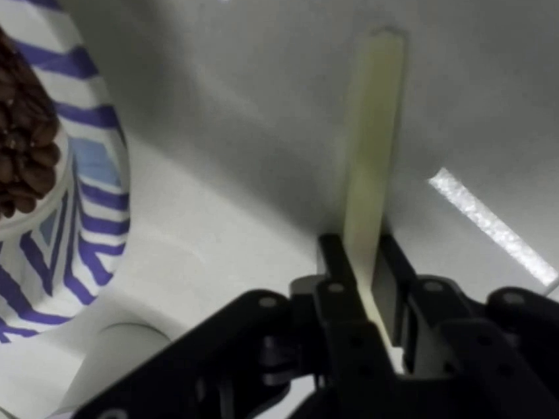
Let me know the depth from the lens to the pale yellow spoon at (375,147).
around 14.5cm
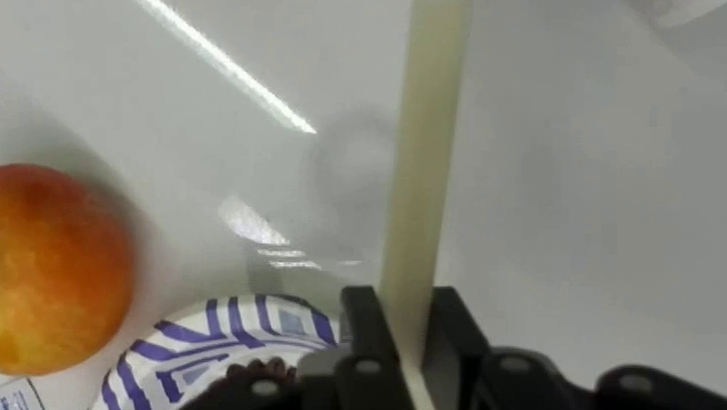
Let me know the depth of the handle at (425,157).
around 15.3cm
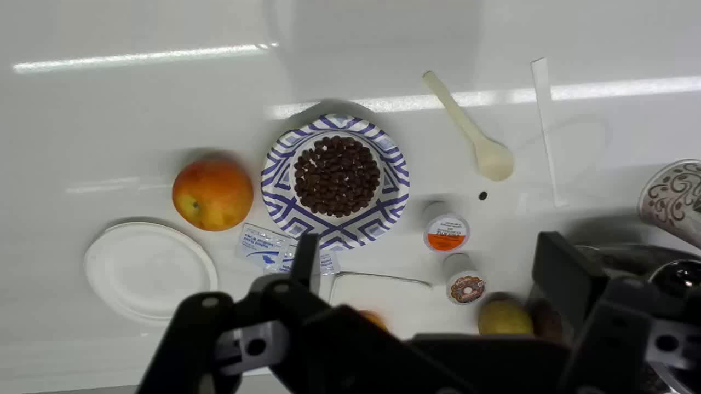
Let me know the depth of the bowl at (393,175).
around 41.9cm
